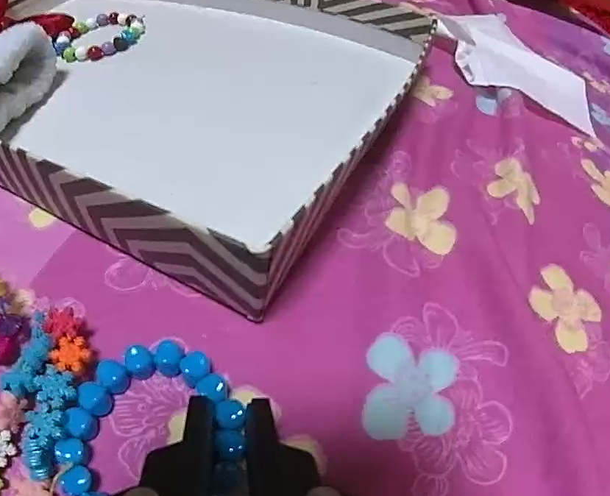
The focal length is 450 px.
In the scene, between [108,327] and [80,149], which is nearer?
[108,327]

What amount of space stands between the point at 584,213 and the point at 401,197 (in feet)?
0.380

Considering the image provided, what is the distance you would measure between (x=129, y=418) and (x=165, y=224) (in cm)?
6.0

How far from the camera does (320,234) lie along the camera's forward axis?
0.566ft

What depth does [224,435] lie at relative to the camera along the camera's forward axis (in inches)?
4.56

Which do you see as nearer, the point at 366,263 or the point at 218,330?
the point at 218,330

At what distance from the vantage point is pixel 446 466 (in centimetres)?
12.3

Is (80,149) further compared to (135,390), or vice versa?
(80,149)

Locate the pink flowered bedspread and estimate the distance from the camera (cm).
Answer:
[573, 234], 20.1 cm

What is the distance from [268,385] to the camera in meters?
0.134

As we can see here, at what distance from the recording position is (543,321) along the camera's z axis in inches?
6.46

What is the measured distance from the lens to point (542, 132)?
25.6 cm

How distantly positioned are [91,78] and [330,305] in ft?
0.663

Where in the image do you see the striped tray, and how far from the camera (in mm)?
(168, 227), 127 mm

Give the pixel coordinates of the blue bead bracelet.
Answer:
(124, 374)

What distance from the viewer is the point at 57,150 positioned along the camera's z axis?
19.4cm

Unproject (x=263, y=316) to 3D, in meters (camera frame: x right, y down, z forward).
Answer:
(-0.014, 0.022, 0.145)

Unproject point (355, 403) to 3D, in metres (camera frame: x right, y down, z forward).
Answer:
(0.017, 0.047, 0.133)

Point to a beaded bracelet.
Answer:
(102,39)

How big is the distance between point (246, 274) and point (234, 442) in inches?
1.86

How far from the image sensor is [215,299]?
149mm
